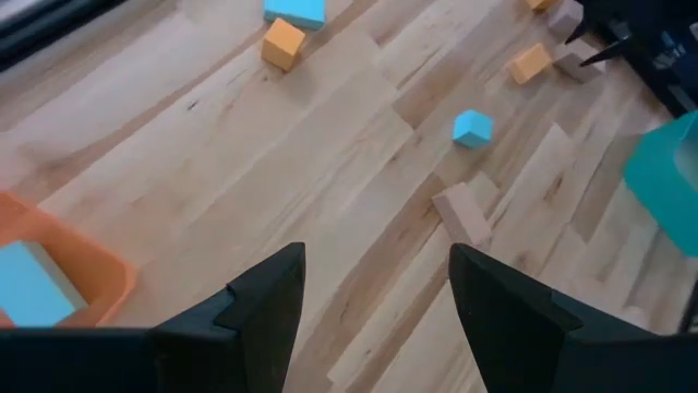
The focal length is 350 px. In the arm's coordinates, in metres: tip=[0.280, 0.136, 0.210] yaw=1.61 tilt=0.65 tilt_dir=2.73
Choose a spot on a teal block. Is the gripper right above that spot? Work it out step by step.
Teal block: pixel (33, 289)
Spot straight below the gripper: (285, 275)
Offset right in the picture ≈ -0.172 m
Offset up in the picture ≈ -0.011 m
Picture right, in the arm's axes = (cos(yaw), sin(yaw)) = (cos(1.61), sin(1.61)) = (-0.039, 0.999)
Picture up, in the arm's axes = (-sin(yaw), cos(yaw)) = (-0.999, -0.039)
Move = offset right × picture right + offset up × picture up = -0.172 × (-0.039, 0.999) + (-0.011) × (-0.999, -0.039) = (0.018, -0.171) m
New position = tip + move = (0.280, 0.136) + (0.018, -0.171) = (0.298, -0.035) m
Distance to move = √(0.018² + (-0.171)²) = 0.172 m
Lined up (within 0.02 m)? 0.172 ≥ 0.02, so no
